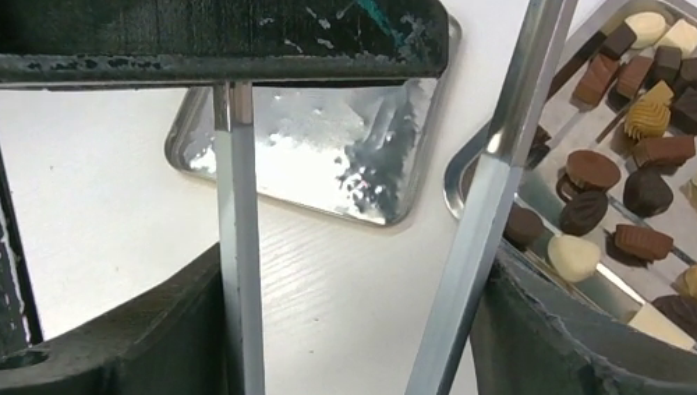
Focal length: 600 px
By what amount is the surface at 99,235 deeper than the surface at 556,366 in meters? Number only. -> 0.352
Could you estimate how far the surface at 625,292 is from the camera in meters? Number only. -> 0.393
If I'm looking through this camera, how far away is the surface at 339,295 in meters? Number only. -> 0.404
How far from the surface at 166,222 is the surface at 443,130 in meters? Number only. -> 0.211
